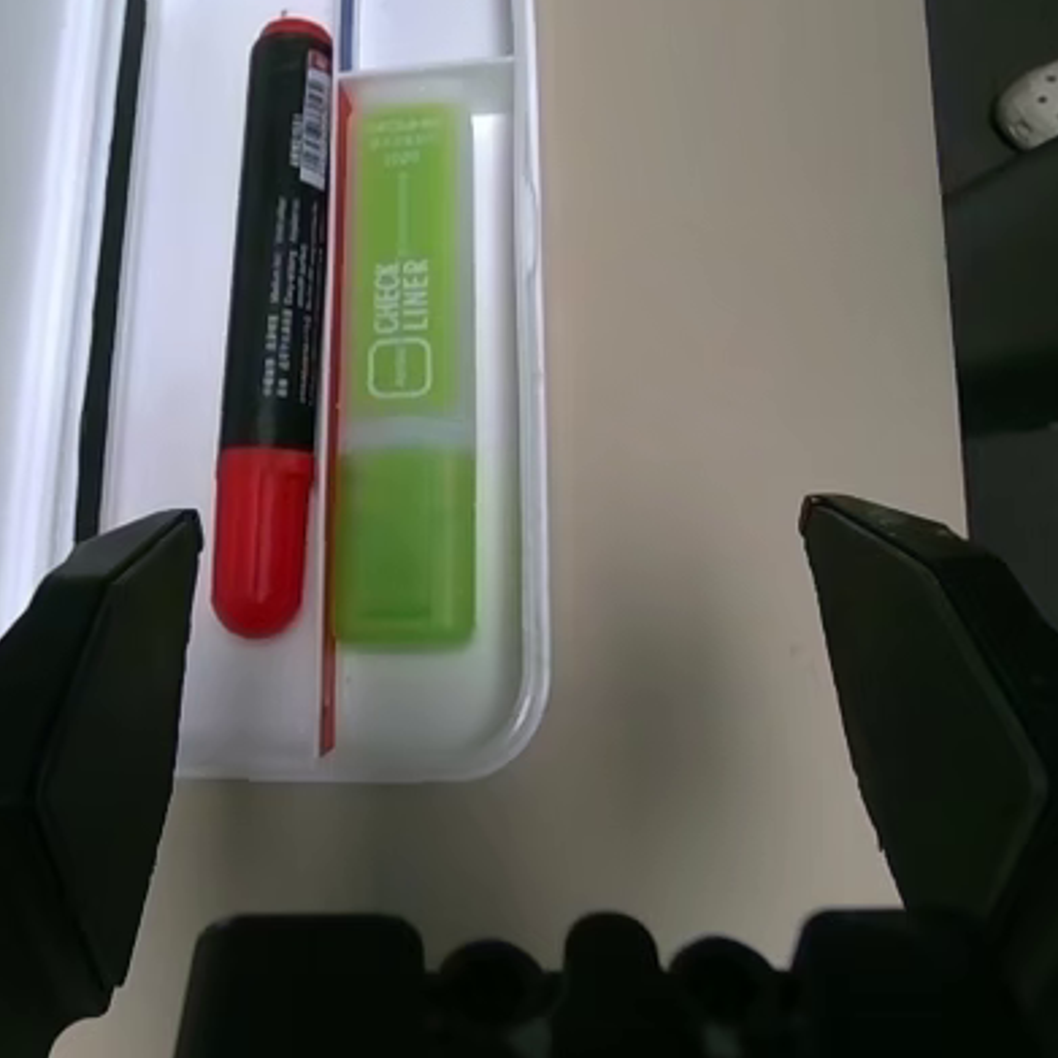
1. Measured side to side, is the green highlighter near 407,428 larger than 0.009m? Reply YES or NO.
YES
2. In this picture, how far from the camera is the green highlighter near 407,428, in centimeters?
18.9cm
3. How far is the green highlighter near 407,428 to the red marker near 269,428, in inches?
1.0in
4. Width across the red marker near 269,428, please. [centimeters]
1.7cm
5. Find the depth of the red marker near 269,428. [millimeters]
190mm
